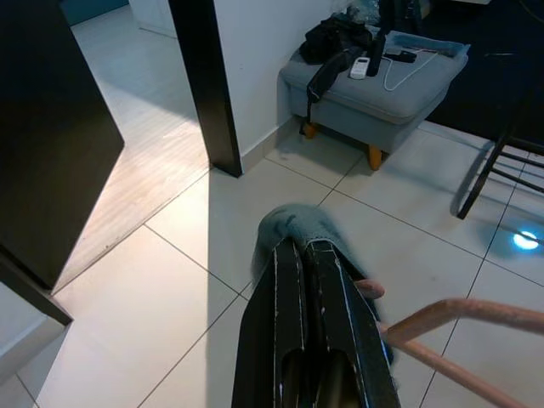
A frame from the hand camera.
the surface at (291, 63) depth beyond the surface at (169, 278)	17.5 centimetres
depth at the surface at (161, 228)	114.5 centimetres
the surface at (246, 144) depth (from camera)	125.0 centimetres
